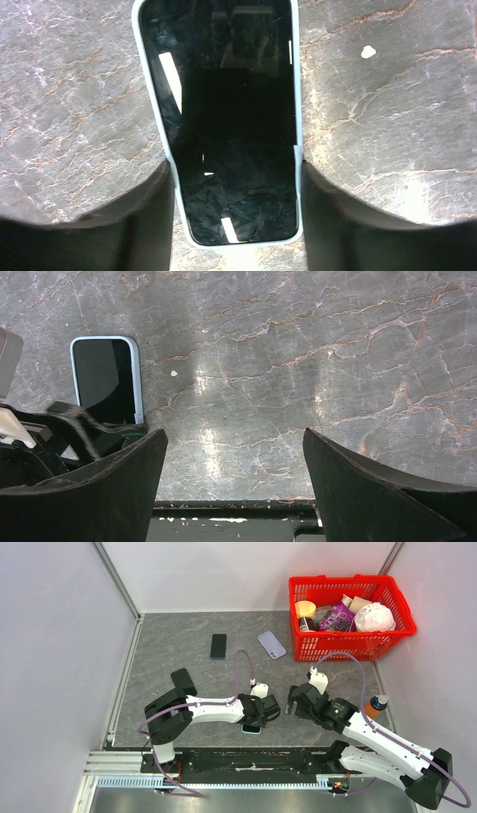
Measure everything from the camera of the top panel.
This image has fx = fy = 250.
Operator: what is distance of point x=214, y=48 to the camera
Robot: About 0.124m.
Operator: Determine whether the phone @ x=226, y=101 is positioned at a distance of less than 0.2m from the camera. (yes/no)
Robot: yes
